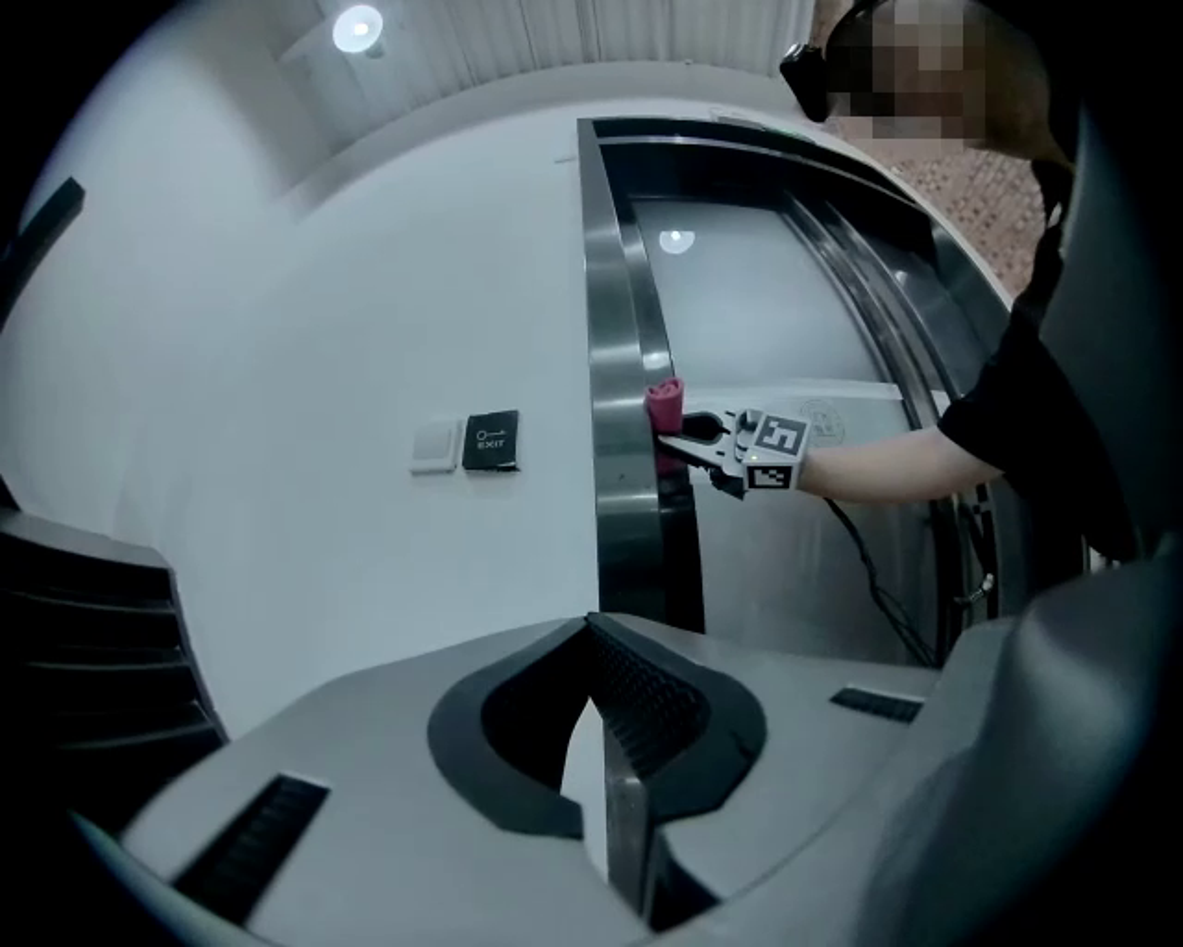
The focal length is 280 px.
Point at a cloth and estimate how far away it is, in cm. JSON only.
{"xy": [662, 400], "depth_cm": 33.6}
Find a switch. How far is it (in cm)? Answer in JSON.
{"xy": [437, 446], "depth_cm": 41.8}
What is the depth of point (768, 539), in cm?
49.5
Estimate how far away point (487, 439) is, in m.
0.405
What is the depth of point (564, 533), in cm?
36.0
